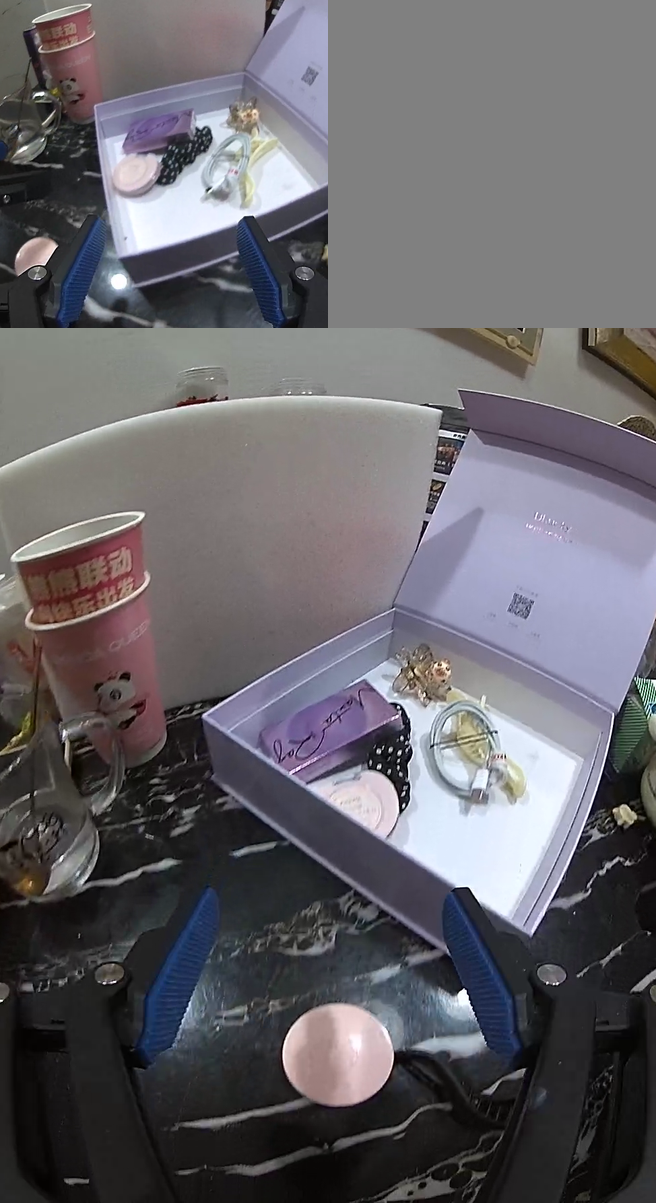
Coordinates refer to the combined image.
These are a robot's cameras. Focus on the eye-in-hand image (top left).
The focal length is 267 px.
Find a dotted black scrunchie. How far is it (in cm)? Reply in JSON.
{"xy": [183, 153], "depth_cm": 29.6}
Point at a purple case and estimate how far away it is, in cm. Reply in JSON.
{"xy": [158, 130], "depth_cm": 32.2}
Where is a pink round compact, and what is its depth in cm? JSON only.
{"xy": [135, 176], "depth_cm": 28.3}
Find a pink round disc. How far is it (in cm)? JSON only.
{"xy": [34, 253], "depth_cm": 21.4}
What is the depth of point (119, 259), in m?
0.17
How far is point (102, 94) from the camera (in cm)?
43.5
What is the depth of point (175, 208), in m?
0.27
